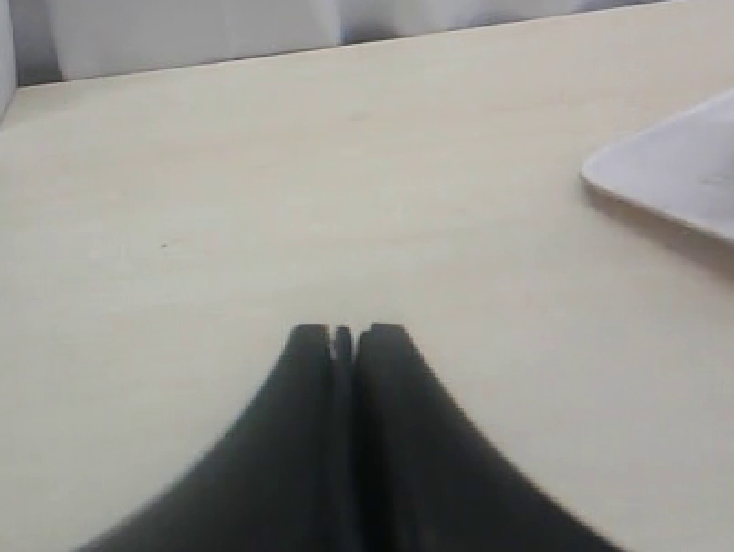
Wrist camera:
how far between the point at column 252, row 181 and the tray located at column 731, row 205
10.4 inches.

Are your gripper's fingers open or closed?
closed

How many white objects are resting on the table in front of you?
There is one white object on the table.

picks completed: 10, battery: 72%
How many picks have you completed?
10 picks

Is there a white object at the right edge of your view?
Yes, a white, flat-looking object is partly visible at the right edge.

